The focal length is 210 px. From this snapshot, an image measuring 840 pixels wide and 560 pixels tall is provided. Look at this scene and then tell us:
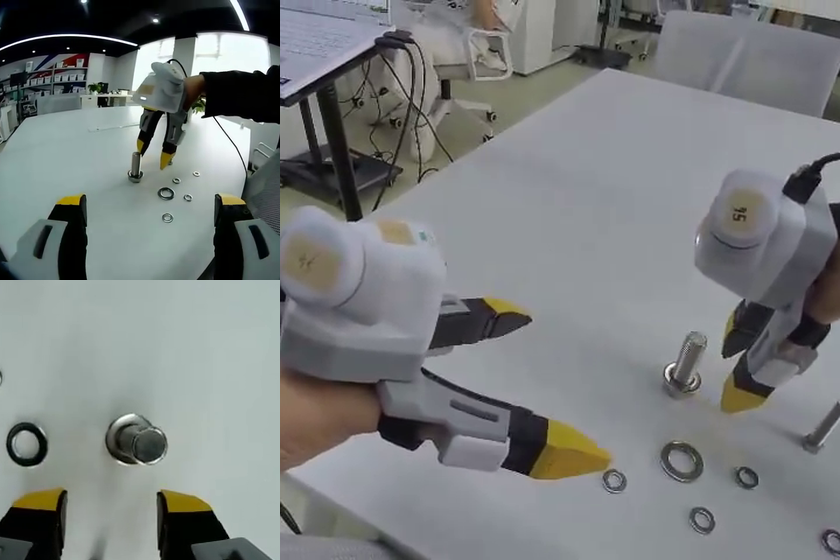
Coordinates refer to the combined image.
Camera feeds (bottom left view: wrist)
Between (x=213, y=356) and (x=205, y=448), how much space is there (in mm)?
81

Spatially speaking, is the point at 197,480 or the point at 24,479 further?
the point at 197,480

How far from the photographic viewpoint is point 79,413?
0.153 metres

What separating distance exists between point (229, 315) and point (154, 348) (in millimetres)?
96

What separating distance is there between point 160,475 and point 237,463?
0.076 meters

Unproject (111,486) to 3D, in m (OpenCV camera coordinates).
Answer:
(-0.021, 0.051, 0.156)

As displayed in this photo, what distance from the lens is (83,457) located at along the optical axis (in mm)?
153

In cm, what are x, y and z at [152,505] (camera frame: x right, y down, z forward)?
(1.2, 6.9, 16.2)

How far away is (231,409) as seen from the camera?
179mm

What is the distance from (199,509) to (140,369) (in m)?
0.114

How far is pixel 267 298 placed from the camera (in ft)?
0.660

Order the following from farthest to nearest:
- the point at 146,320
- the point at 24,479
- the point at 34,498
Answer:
1. the point at 146,320
2. the point at 24,479
3. the point at 34,498

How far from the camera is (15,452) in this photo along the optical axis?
5.59 inches

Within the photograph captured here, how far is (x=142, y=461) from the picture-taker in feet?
0.313

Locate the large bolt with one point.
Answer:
(137, 440)

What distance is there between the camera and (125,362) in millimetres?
161

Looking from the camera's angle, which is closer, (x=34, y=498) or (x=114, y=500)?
(x=34, y=498)

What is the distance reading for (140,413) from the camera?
162 millimetres
